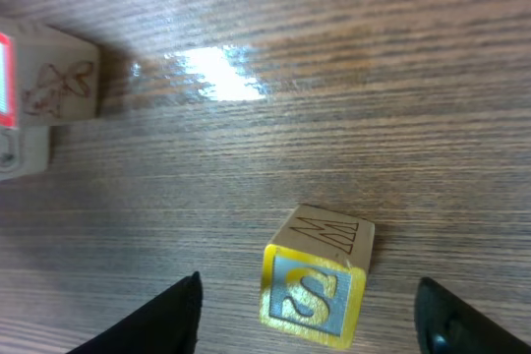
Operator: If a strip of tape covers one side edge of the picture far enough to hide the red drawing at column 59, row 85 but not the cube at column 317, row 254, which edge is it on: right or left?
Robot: Left.
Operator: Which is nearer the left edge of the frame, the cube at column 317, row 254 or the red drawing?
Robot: The red drawing.
